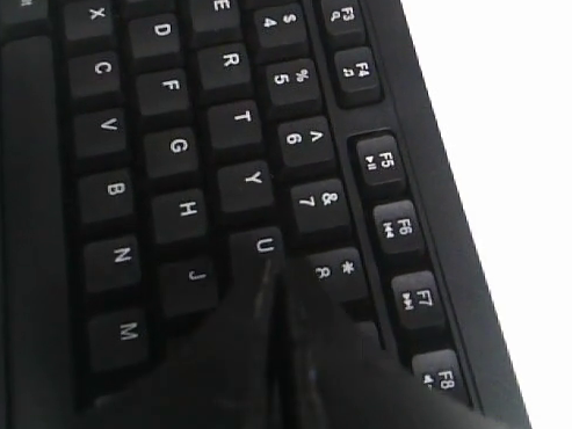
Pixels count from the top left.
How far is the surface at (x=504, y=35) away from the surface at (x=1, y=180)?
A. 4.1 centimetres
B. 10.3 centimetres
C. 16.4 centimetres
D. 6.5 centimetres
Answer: C
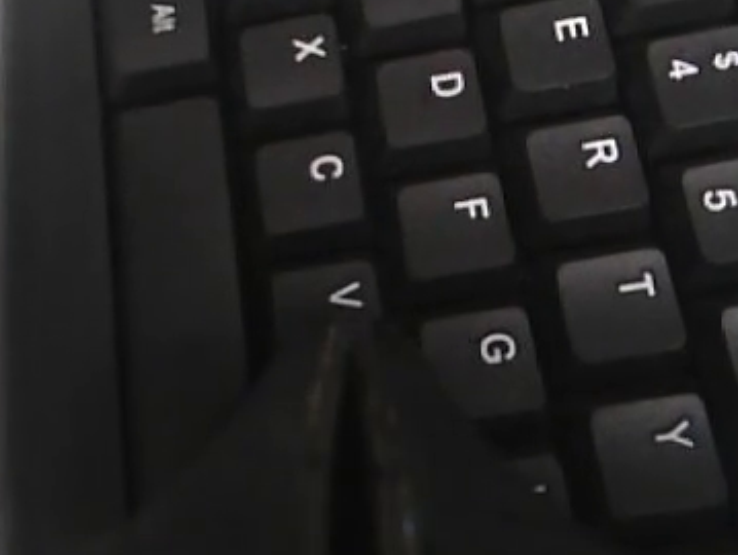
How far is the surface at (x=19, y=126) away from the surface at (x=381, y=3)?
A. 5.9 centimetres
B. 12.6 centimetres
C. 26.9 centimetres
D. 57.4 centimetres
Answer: A
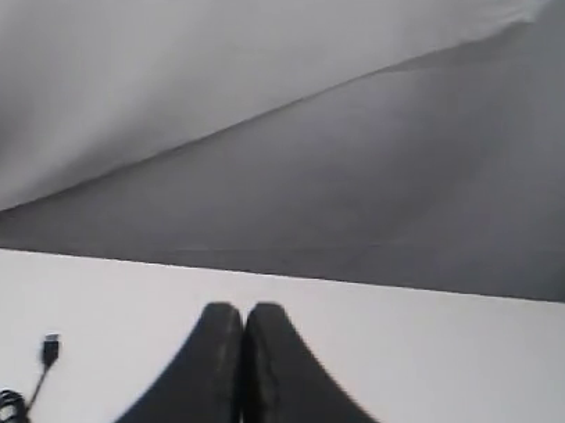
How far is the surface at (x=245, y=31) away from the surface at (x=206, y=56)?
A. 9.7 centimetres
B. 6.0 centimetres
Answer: B
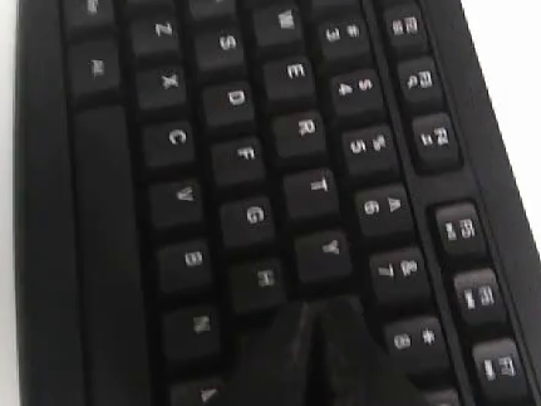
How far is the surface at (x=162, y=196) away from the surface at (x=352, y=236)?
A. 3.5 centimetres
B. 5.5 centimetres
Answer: B
